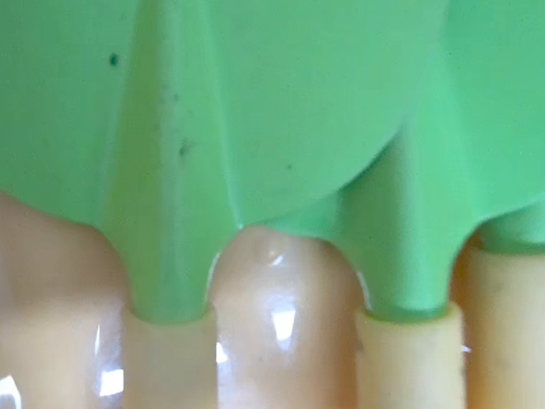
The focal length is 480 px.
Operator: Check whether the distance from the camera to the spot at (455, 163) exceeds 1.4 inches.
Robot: yes
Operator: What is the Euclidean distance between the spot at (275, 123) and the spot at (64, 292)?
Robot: approximately 1.8 inches
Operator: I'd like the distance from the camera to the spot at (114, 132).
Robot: approximately 2.9 inches
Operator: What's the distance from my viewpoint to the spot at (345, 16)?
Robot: approximately 2.9 inches
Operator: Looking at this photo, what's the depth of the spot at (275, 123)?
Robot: approximately 3.0 inches
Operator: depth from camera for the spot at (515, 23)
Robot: approximately 3.2 inches
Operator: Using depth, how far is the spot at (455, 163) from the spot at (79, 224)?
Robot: approximately 2.4 inches
